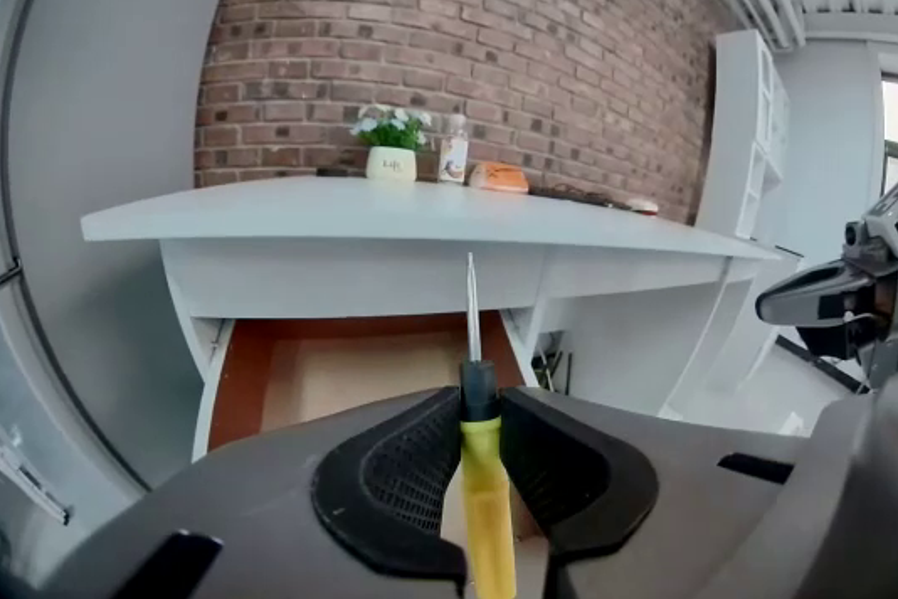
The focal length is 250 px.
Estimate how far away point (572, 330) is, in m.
0.881
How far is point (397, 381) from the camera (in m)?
0.293
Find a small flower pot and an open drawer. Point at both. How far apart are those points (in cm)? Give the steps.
Small flower pot: pixel (392, 164), depth ≈ 56.7 cm
Open drawer: pixel (348, 379), depth ≈ 27.7 cm
Difference in the image plane ≈ 38.2 cm
Depth difference = 56.7 - 27.7 = 29.0 cm
Distance = √(difference in the image plane² + depth difference²) = √(38.2² + 29.0²) = 48.0 cm
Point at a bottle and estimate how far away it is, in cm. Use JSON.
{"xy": [456, 148], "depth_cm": 60.9}
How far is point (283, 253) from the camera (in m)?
0.148
